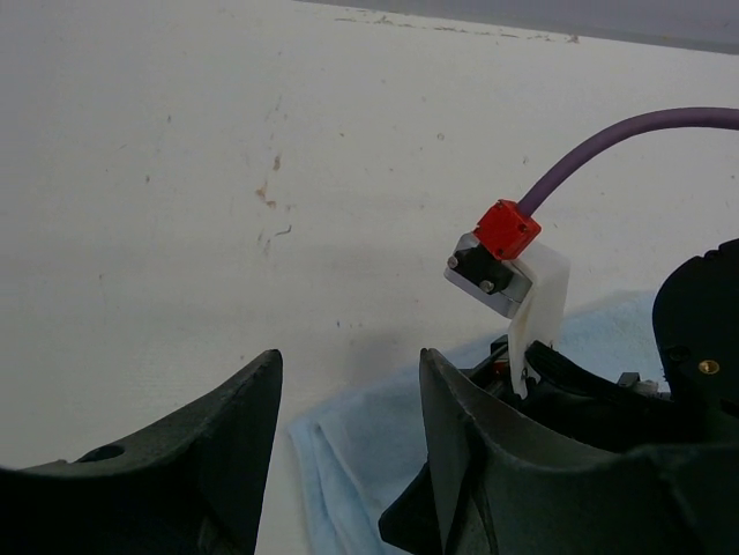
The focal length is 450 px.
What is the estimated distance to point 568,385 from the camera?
0.631 feet

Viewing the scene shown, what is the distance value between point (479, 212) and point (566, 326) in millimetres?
130

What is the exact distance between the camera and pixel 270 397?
0.128 meters

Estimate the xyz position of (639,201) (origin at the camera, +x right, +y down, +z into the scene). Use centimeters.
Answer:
(27.4, -8.3, 46.6)

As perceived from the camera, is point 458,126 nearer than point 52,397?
No

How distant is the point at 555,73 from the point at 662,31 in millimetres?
186

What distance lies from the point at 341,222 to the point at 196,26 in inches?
9.77

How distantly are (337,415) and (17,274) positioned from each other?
10.13 inches

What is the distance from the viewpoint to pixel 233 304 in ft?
1.149

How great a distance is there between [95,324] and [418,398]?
247 millimetres

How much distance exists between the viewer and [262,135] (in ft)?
1.333

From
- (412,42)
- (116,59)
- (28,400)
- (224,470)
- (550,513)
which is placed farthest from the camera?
(412,42)

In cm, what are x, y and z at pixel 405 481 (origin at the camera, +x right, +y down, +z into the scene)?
(2.1, 14.6, 32.7)

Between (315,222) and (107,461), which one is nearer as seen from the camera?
(107,461)

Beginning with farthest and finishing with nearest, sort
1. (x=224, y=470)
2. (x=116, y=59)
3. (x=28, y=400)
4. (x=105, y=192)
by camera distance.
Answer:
(x=116, y=59) → (x=105, y=192) → (x=28, y=400) → (x=224, y=470)

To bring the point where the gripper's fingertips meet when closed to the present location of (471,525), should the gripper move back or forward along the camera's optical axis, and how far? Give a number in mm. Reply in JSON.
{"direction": "back", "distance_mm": 70}

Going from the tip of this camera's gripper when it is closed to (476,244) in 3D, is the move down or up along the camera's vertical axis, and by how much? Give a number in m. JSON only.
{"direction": "up", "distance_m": 0.041}

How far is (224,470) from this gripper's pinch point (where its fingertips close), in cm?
6.6

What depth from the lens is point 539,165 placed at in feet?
1.498

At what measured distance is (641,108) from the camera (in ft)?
1.688

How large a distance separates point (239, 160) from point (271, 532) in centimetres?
29.5

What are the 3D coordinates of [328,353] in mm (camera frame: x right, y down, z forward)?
(-38, 56, 352)

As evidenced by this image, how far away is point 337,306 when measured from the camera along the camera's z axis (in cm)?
36.6

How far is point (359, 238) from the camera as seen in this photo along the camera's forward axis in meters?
0.390

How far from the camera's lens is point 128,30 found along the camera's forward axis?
0.417m

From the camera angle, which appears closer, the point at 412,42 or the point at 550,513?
the point at 550,513

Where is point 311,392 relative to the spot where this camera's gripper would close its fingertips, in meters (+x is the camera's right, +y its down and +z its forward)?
(-0.041, 0.059, 0.191)
